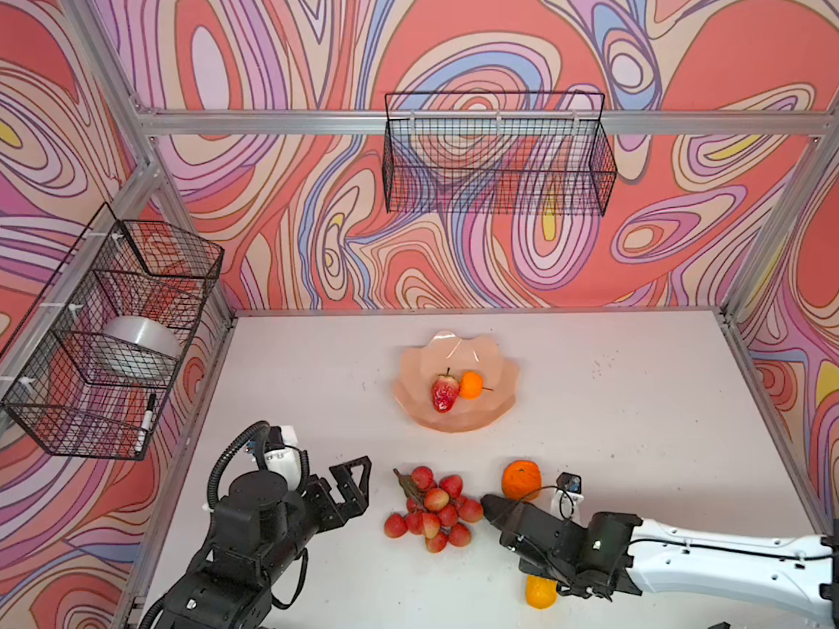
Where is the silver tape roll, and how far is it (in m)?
(139, 345), 0.716 m
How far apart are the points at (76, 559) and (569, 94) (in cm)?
108.0
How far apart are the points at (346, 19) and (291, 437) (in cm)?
65.5
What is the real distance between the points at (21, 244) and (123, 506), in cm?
45.2
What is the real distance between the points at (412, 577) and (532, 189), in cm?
75.3
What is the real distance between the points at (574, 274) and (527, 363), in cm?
25.7
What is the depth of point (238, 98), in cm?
90.7
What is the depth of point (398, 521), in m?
0.884
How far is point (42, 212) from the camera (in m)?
0.724
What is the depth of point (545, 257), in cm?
118.0
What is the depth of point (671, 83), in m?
0.910
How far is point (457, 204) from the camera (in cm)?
108.8
